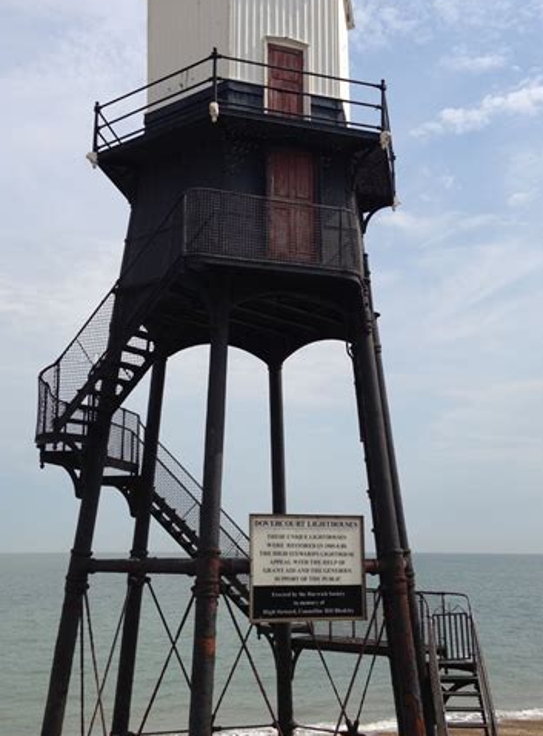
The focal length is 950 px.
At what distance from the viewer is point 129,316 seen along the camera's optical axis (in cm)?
1683

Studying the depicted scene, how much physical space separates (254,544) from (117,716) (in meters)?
5.87

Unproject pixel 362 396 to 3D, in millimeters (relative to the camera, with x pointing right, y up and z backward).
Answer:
(1560, -487, -16407)

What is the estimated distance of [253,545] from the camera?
14.7m

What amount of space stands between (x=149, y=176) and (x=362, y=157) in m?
3.94

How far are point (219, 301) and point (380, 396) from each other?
3.99 m

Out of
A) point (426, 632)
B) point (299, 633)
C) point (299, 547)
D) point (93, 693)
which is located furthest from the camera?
point (93, 693)

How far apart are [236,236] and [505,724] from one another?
32.8m

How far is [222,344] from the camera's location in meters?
15.4

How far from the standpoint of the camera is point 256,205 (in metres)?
16.1

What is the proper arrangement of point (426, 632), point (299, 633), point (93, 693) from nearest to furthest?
point (426, 632) < point (299, 633) < point (93, 693)

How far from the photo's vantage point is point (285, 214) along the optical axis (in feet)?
53.3

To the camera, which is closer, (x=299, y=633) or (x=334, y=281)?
(x=334, y=281)

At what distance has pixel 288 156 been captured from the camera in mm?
16825

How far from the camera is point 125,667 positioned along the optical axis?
1816 cm

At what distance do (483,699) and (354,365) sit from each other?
21.8 ft

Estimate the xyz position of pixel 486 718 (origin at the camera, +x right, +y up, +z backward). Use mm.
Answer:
(3900, -6334, -17369)

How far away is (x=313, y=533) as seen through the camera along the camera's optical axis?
15.2m

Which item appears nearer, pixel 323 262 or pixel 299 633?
pixel 323 262

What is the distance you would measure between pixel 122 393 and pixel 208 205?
4.17m

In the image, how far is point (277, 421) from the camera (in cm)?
2037

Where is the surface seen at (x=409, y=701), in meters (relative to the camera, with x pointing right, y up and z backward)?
(2.20, -5.28, -15.21)

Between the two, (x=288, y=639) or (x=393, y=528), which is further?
(x=288, y=639)
